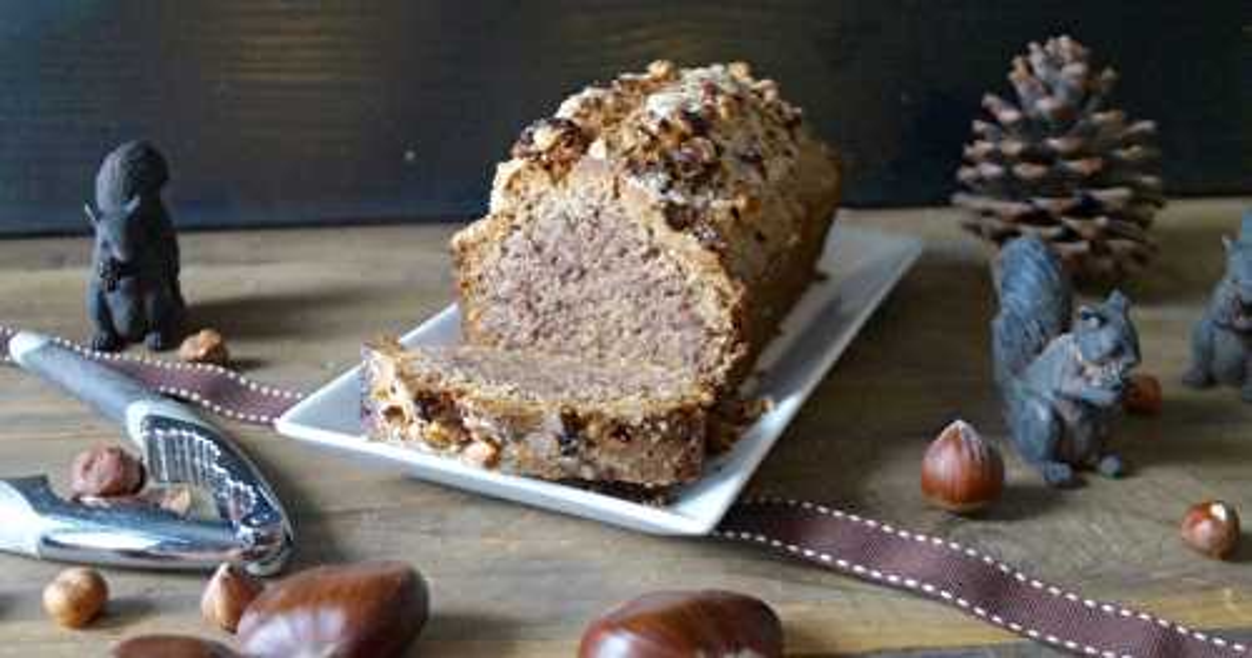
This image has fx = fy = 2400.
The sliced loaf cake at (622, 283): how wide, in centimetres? 9.1 cm
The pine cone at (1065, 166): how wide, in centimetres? 7.0 cm
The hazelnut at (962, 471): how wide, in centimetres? 2.2 cm
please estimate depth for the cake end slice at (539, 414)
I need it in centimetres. 62.8 cm
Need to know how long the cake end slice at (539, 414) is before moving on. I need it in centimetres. 9.1 cm
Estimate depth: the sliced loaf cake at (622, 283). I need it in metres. 0.686 m
